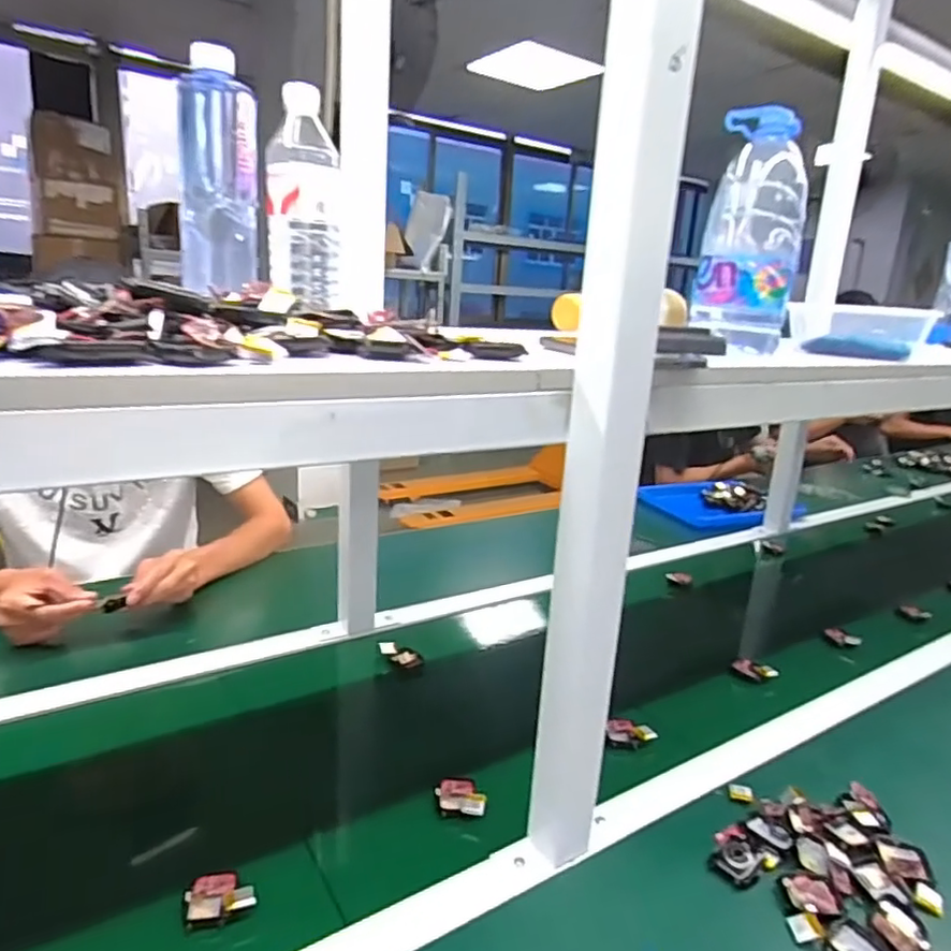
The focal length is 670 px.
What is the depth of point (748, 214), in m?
0.653
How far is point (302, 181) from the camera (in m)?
0.611
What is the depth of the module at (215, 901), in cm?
51.7
